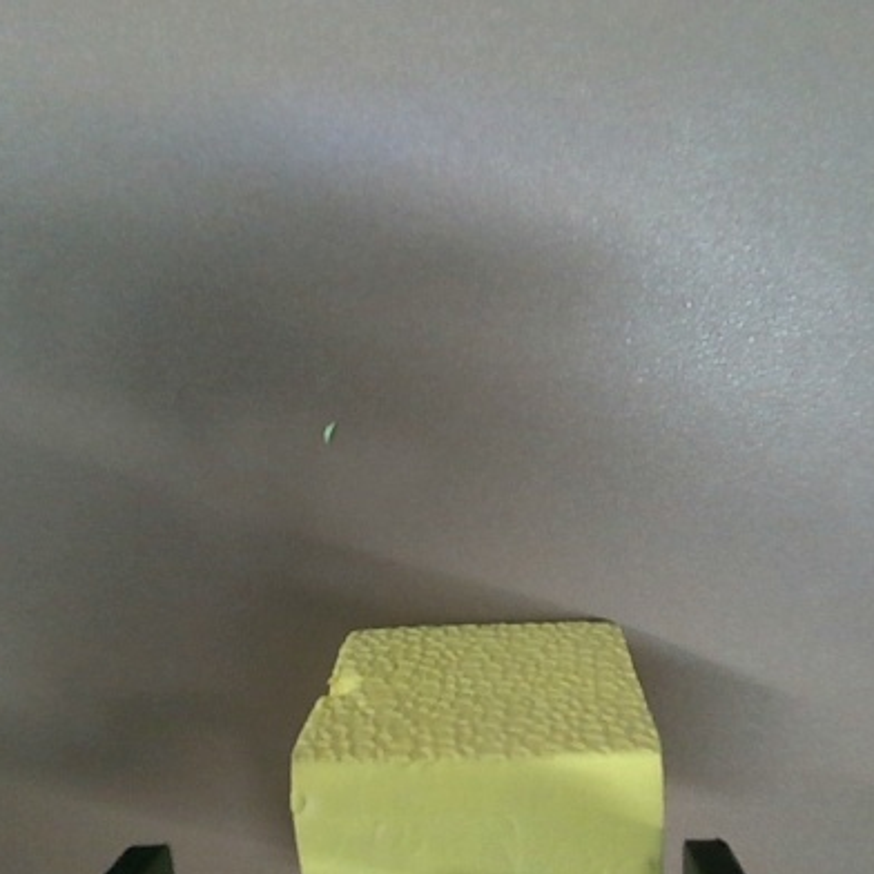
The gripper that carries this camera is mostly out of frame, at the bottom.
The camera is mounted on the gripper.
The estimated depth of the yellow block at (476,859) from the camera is 13.5 centimeters.
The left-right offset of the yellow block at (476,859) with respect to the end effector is 0.9 centimeters right.
